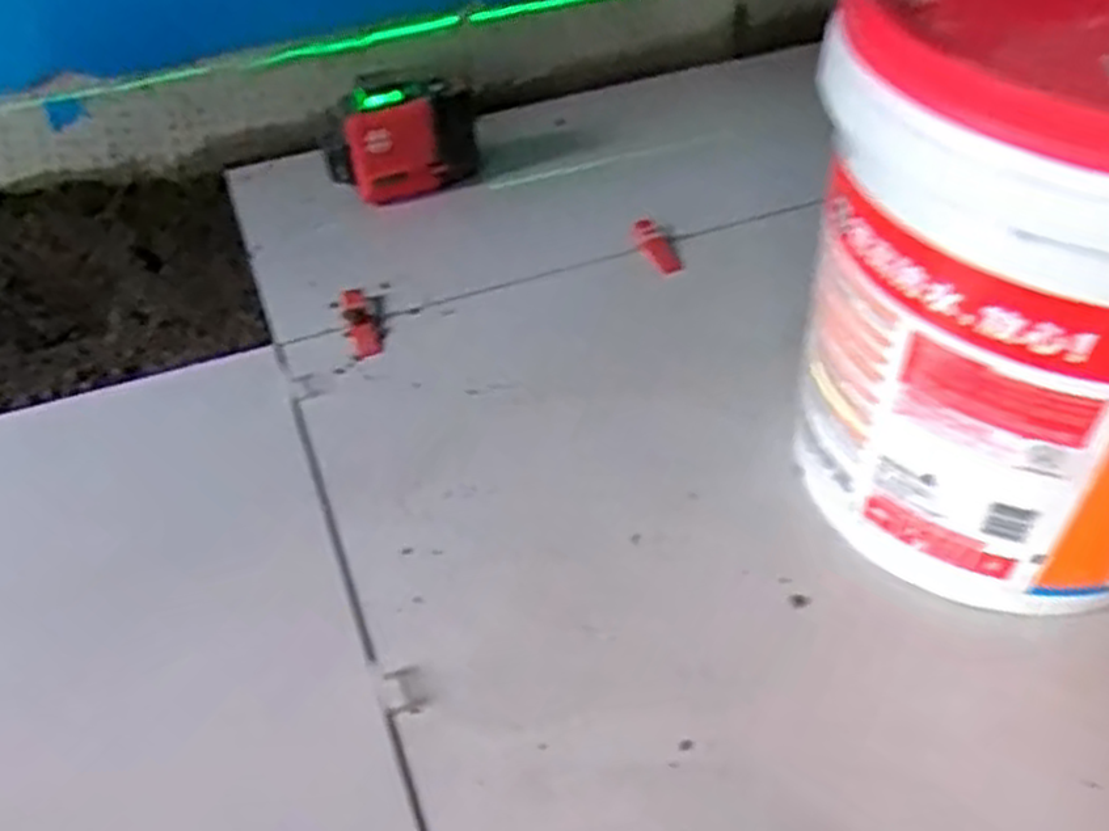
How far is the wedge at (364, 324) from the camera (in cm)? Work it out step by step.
Endpoints: (354, 288), (370, 357)
True size ≈ 6.3 cm
Apparent size = √((370 - 354)² + (357 - 288)²) = 71 px
Focal length ≈ 970 px
Depth = focal length · true size / apparent size = 970 · 6.3 / 71 = 86.1 cm
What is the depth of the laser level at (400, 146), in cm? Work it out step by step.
Endpoints: (322, 140), (477, 140)
True size ≈ 16.0 cm
Apparent size = 477 - 322 = 155 px
Depth = focal length · true size / apparent size = 970 · 16.0 / 155 = 100.1 cm
